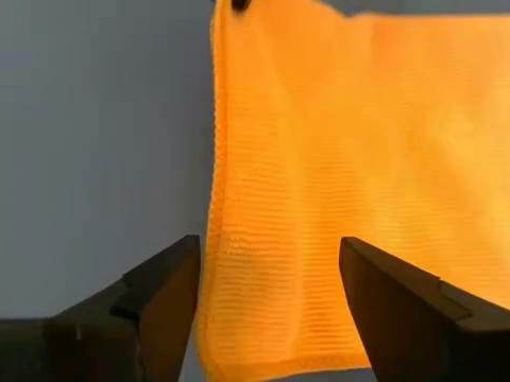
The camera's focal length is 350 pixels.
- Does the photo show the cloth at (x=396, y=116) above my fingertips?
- Yes.
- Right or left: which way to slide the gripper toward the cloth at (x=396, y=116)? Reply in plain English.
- That's right.
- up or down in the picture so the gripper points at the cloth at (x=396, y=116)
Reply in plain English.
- Up, as the camera sees it.
